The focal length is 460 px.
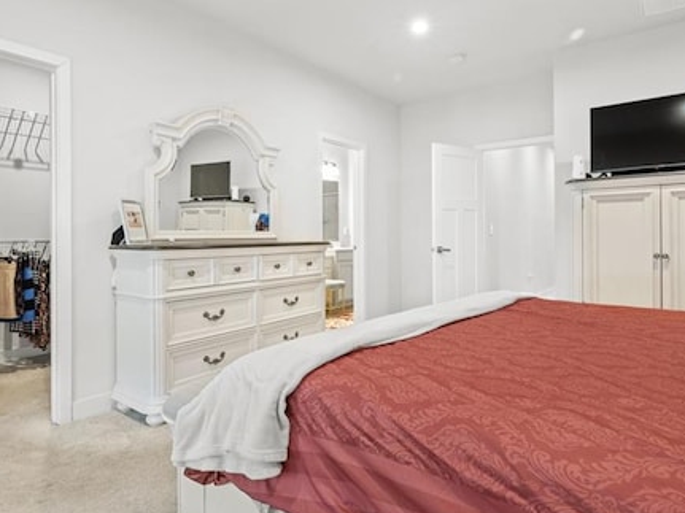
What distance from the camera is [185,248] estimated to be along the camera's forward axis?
2566 mm

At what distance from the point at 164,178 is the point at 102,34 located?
36.0 inches

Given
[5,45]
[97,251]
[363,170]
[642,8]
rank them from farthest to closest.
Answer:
[363,170], [642,8], [97,251], [5,45]

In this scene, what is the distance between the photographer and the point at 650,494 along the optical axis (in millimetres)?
685

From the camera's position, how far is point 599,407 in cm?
94

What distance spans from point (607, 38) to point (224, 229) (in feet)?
11.0

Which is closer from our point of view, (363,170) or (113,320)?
(113,320)

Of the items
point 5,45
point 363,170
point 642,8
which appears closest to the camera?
point 5,45

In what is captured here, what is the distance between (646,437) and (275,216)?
124 inches

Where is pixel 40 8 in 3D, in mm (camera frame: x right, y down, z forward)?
(-1638, -1346, 2384)

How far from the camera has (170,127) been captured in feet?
9.51

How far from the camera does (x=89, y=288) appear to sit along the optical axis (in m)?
2.65

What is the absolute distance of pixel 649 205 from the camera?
315 cm

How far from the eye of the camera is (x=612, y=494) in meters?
0.70

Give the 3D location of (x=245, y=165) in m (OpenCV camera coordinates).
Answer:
(-0.74, -0.70, 3.47)

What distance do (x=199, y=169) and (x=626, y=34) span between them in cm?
342

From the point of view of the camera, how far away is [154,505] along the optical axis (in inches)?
69.6

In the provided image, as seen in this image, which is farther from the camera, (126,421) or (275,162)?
(275,162)

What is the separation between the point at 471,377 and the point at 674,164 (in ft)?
10.2

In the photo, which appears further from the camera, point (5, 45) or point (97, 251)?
point (97, 251)

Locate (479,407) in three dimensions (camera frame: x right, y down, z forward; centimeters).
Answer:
(27, 29, 94)

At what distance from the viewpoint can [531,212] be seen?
23.3 ft

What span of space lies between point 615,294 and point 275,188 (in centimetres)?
261
